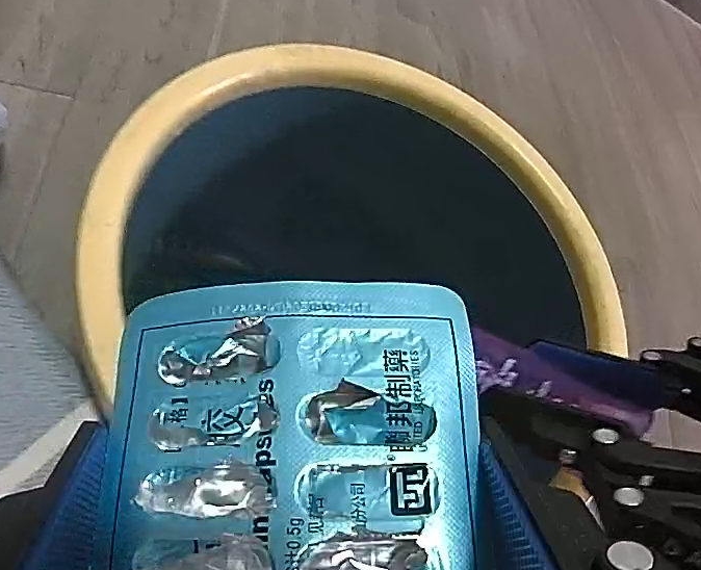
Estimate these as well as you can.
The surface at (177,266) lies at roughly 387 mm from the camera.
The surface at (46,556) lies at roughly 75 mm from the camera.
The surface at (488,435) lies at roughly 111 mm from the camera.
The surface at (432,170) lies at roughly 365 mm from the camera.
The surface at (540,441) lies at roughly 187 mm from the camera.
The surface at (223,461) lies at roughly 105 mm from the camera.
